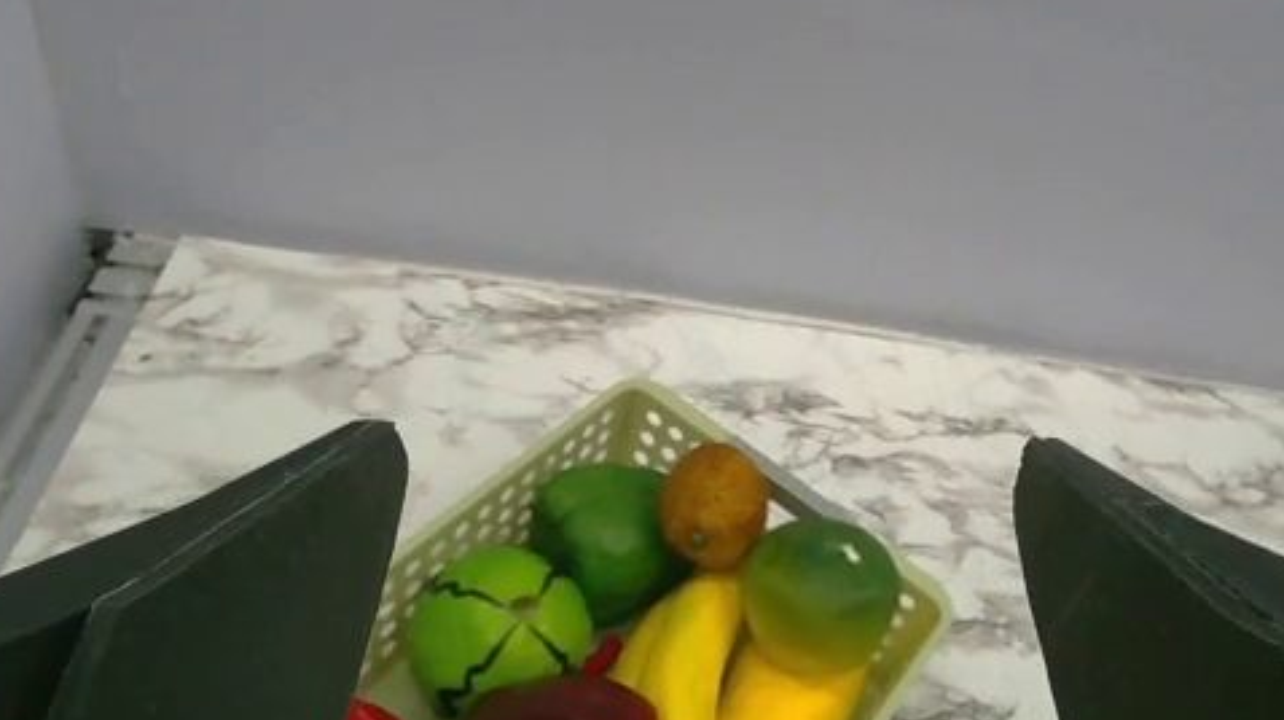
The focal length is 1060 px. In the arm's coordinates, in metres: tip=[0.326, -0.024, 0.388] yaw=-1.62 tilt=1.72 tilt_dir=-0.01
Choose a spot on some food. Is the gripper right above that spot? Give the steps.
Food: at (656, 686)
Where the gripper would land: below the picture
Offset right in the picture: about 0.044 m
Offset up in the picture: about 0.142 m
Picture right, in the arm's axes = (cos(yaw), sin(yaw)) = (cos(-1.62), sin(-1.62)) = (-0.049, -0.999)
Picture up, in the arm's axes = (-sin(yaw), cos(yaw)) = (0.999, -0.049)
Move = offset right * picture right + offset up * picture up = 0.044 * (-0.049, -0.999) + 0.142 * (0.999, -0.049) = (0.140, -0.051) m
Goal = tip + move = (0.326, -0.024) + (0.140, -0.051) = (0.466, -0.075) m
Distance to move = sqrt(0.140^2 + (-0.051)^2) = 0.149 m
Lined up (within 0.02 m)? 0.149 >= 0.02, so no
